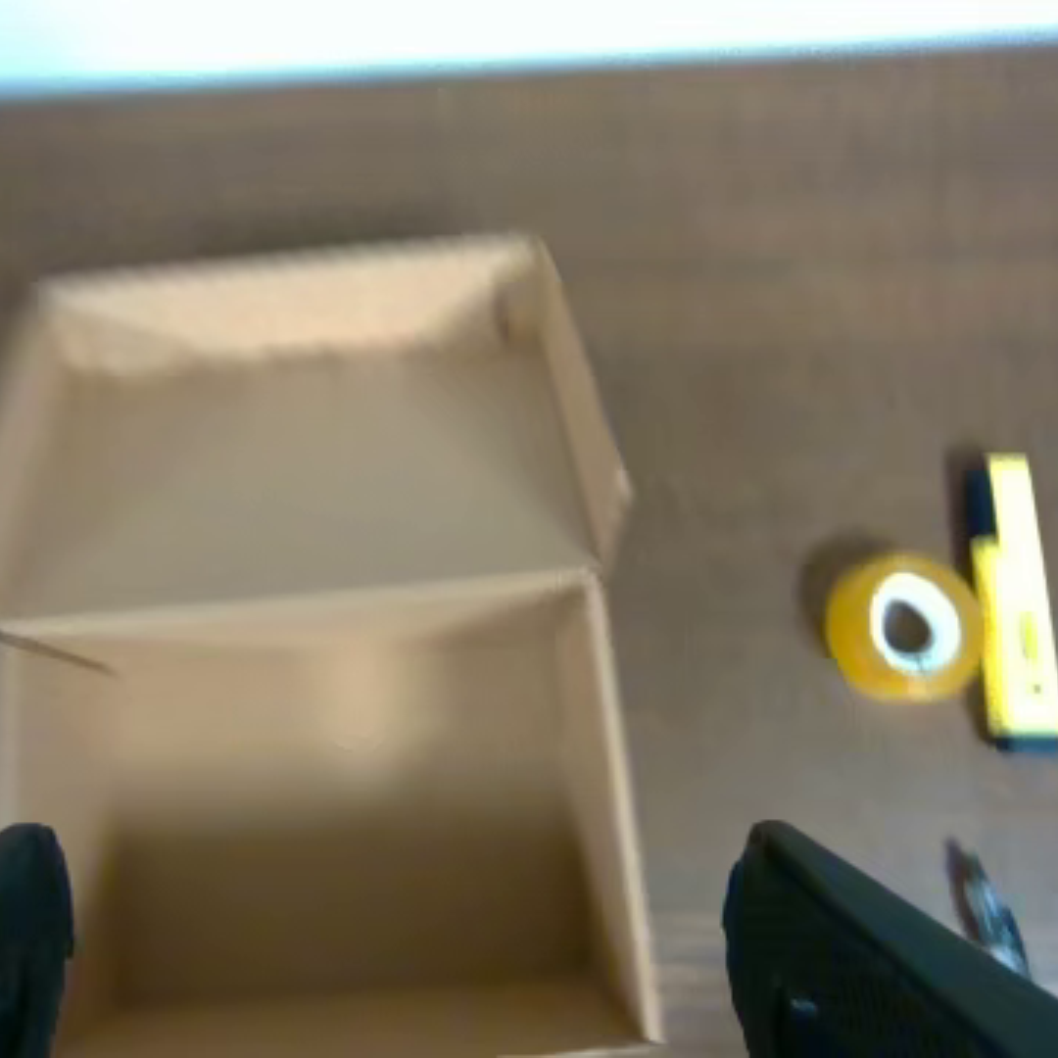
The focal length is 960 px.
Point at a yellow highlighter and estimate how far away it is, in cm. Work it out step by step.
Position in the image: (997, 489)
Opposite edges: (996, 453), (1029, 751)
Size in the image = sqrt((1029 - 996)**2 + (751 - 453)**2) = 300 px
Real size ~ 11.7 cm
Distance = focal length * real size / size in the image = 960 * 11.7 / 300 = 37.4 cm
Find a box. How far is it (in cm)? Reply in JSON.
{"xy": [280, 524], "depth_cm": 33.0}
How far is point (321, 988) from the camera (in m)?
0.36
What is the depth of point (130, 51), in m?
0.44
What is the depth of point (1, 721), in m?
0.30
